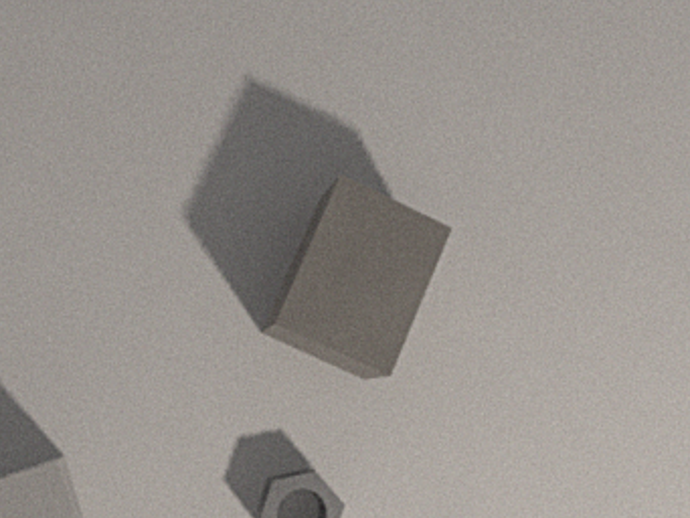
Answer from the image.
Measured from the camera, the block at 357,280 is 0.350 m away.
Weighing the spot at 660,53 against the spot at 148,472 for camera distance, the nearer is the spot at 148,472.
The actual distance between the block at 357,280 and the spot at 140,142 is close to 0.115 m.
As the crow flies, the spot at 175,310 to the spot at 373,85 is 0.137 m.
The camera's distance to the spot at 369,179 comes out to 0.403 m.
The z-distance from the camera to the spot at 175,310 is 0.374 m.
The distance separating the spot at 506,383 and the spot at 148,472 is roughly 0.165 m.
